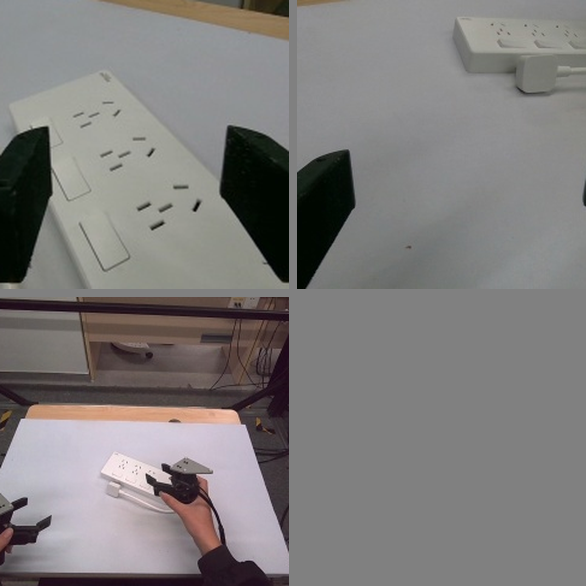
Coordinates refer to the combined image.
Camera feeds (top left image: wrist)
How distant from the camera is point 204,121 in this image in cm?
25.7

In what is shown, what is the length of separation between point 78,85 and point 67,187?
0.323 feet

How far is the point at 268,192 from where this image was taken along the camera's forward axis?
0.089m

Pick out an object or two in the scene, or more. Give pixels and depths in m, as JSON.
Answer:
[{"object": "strip", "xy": [121, 135], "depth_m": 0.213}]

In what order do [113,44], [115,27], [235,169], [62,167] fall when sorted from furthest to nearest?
1. [115,27]
2. [113,44]
3. [62,167]
4. [235,169]

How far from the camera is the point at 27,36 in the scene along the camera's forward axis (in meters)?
0.373

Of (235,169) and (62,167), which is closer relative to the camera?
(235,169)

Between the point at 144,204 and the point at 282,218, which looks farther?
the point at 144,204

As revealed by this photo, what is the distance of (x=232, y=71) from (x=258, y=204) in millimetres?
227

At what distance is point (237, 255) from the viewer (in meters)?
0.156

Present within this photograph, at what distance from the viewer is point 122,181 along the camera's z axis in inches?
7.34

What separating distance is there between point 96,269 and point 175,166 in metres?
0.072

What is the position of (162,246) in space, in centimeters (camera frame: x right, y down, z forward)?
(0.8, 4.7, 15.9)

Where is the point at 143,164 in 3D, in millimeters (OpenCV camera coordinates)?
(-1, 11, 195)

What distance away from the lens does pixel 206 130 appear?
0.820ft

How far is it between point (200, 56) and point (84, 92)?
131 millimetres

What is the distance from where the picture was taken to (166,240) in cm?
16.1

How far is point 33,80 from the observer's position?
30.5 centimetres
